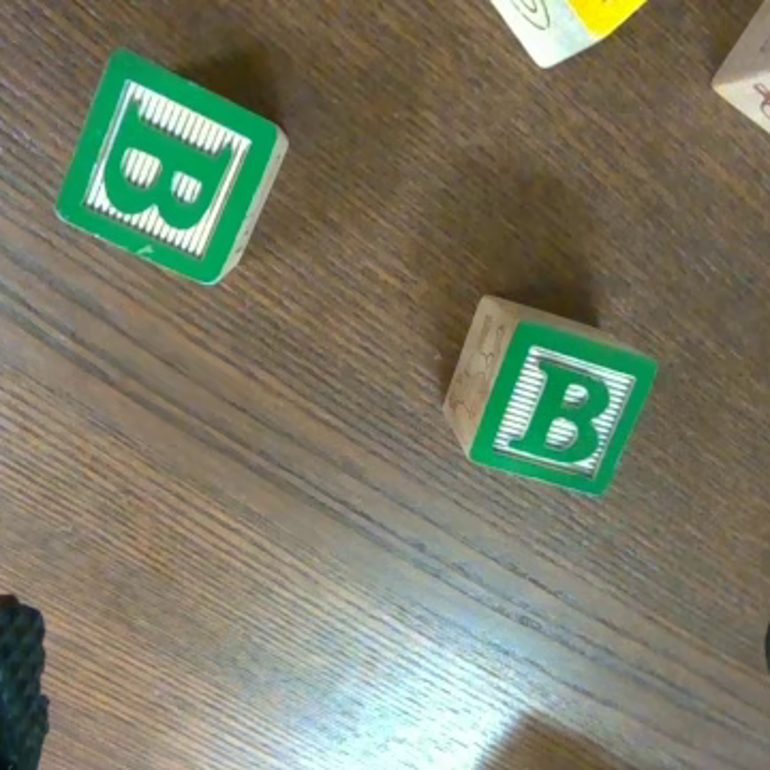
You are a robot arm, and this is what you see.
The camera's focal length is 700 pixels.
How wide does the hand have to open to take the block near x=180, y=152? Around 3.1 centimeters
